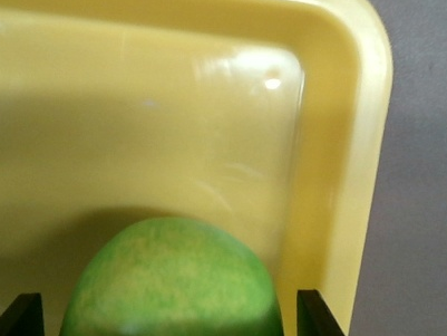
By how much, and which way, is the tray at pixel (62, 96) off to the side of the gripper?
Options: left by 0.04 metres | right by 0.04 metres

left by 0.04 metres

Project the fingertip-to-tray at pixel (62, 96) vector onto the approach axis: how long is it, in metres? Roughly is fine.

0.02 metres

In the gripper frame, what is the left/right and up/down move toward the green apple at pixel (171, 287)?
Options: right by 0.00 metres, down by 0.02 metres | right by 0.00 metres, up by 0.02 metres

right by 0.00 metres, up by 0.02 metres

